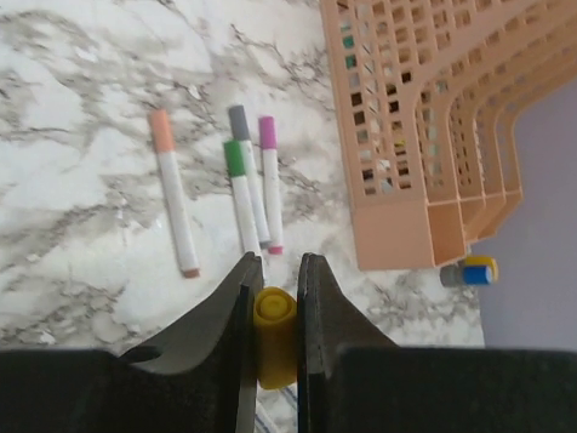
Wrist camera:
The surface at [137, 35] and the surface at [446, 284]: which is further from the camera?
surface at [446, 284]

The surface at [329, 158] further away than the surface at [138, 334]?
Yes

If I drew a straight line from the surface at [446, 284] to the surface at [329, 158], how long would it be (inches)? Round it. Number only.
11

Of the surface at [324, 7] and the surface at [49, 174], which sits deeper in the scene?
surface at [324, 7]

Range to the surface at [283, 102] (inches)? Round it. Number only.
18

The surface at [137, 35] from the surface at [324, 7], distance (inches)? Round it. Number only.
10

